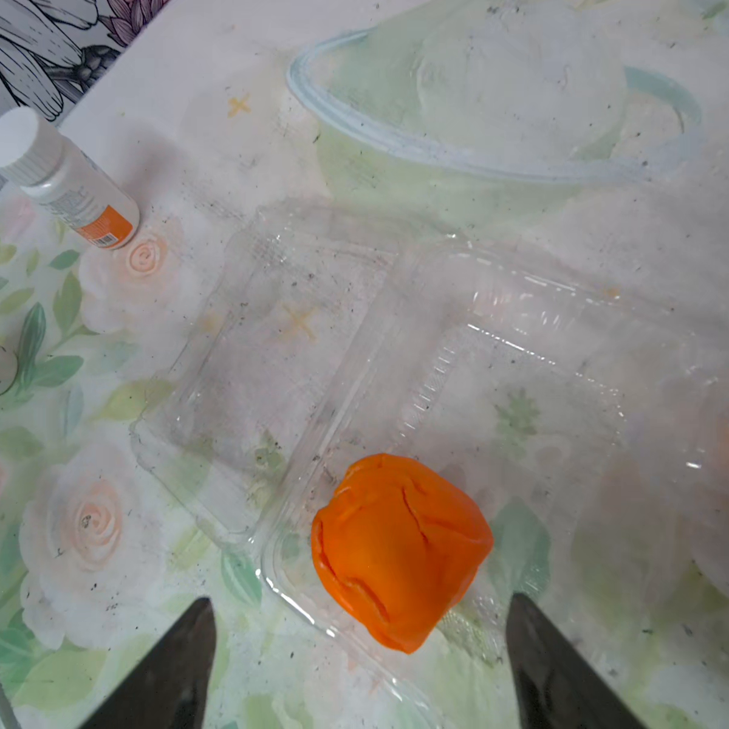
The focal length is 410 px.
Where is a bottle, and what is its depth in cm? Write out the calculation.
Location: (30, 153)
Endpoints: (41, 206), (83, 153)
Size in pixels = √((83 − 41)² + (206 − 153)²) = 68 px
Real size ≈ 4.0 cm
Distance from the camera = focal length × real size ÷ size in pixels = 410 × 4.0 ÷ 68 = 24.1 cm
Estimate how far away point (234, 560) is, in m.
0.228
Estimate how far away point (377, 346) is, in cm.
23.9
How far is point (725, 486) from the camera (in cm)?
18.5
